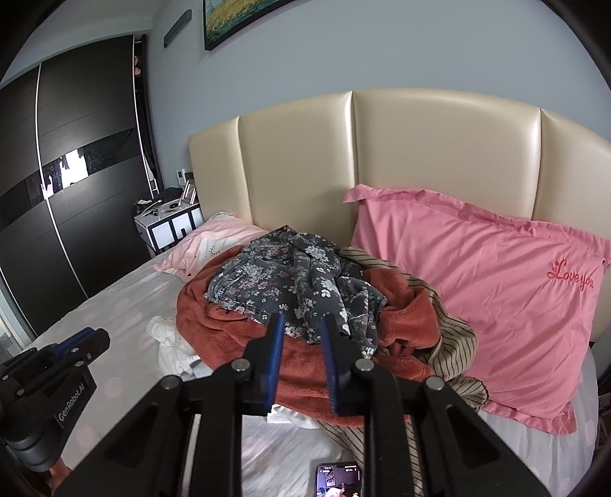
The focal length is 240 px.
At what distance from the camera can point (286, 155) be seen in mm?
699

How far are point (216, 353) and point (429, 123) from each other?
631 millimetres

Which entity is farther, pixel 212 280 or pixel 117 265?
pixel 117 265

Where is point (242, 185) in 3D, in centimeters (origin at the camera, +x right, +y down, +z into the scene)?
(-24.9, -29.3, 90.3)

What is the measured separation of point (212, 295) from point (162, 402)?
1.438ft

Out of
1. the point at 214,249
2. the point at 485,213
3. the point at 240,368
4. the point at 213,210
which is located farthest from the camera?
the point at 213,210

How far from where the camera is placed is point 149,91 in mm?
1259

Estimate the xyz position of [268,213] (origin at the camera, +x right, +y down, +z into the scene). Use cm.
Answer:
(-13.3, -16.5, 87.8)

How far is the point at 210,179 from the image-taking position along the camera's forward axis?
1014mm

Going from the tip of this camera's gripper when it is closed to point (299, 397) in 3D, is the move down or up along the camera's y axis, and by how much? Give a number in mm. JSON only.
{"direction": "down", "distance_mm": 182}

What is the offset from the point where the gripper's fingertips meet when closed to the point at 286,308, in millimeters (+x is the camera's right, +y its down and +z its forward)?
(-31, 54, 285)

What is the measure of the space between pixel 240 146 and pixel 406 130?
0.618 m

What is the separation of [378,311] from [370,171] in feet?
1.184

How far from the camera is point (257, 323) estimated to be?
0.408 meters

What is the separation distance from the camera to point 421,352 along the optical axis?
361 mm

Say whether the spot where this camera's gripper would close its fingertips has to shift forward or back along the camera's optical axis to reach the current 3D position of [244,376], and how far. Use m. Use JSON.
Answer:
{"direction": "back", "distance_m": 0.055}

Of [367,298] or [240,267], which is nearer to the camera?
[367,298]

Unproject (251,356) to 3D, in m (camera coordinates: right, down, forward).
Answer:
(-0.021, 0.040, 0.088)

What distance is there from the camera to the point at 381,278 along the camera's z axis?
0.427m

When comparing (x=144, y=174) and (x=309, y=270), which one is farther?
(x=144, y=174)

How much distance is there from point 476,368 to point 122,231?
6.985ft

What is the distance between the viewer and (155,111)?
130.7cm

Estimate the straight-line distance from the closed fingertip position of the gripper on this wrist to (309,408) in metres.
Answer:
0.266

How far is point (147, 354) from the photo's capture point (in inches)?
19.74

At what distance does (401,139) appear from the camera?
46.4 cm

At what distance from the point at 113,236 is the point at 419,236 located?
6.470 ft

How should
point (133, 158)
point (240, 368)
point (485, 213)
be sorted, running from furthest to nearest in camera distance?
point (133, 158)
point (485, 213)
point (240, 368)
